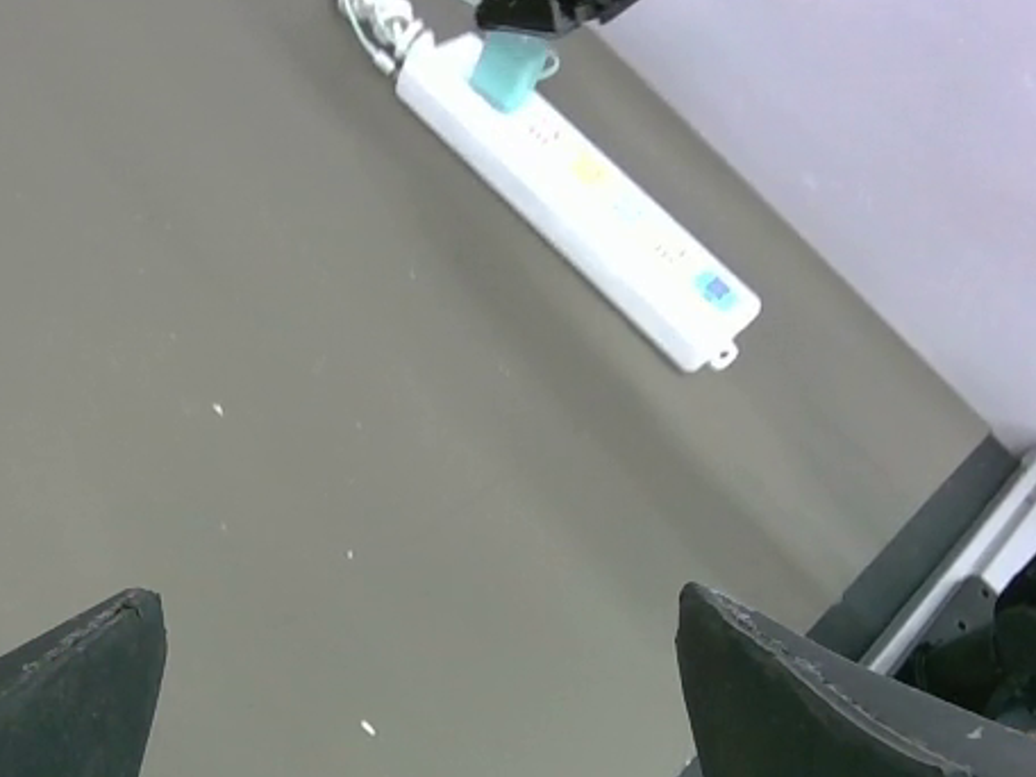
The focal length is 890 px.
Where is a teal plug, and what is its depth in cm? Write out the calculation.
Location: (514, 62)
Opposite edges: (479, 60), (537, 81)
Apparent size = √((537 − 479)² + (81 − 60)²) = 62 px
Physical size ≈ 4.5 cm
Depth = focal length × physical size ÷ apparent size = 890 × 4.5 ÷ 62 = 64.6 cm
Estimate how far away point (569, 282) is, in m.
0.615
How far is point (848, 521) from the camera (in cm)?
59.1
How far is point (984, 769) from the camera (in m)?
0.072
